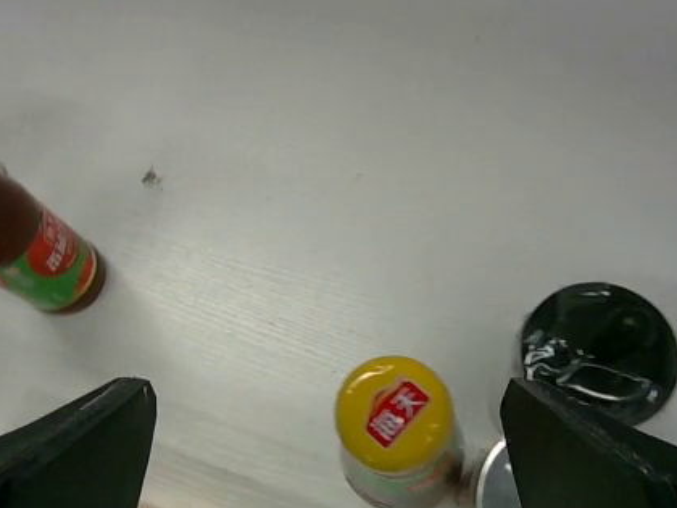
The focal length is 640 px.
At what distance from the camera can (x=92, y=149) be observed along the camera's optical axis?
1.469 feet

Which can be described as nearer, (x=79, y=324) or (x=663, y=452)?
(x=663, y=452)

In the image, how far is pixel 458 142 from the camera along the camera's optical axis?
41.7 centimetres

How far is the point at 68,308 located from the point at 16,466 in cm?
32.9

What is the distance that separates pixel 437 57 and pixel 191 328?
0.246 m

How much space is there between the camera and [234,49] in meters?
0.468

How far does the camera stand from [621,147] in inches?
15.87

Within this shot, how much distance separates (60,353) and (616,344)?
31.9cm

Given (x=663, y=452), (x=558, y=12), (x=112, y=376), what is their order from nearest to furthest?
(x=663, y=452) < (x=112, y=376) < (x=558, y=12)

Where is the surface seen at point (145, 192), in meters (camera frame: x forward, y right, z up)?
(0.429, -0.130, 0.041)

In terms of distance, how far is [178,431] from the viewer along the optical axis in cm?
36.3

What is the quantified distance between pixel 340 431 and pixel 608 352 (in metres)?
0.126

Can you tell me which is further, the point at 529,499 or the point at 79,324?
the point at 79,324

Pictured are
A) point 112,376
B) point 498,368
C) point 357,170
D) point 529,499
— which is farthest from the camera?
point 357,170

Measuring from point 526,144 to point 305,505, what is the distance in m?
0.259

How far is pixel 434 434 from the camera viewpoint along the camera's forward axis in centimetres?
16.9

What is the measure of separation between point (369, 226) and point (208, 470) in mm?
175

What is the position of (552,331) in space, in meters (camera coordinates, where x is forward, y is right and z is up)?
(0.254, 0.085, -0.031)

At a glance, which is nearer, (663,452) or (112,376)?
(663,452)

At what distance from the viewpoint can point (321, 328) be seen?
37.9cm

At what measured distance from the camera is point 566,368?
24.6 centimetres

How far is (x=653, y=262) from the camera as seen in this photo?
37.2 centimetres

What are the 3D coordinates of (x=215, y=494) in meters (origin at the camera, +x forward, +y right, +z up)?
(0.347, -0.069, -0.135)
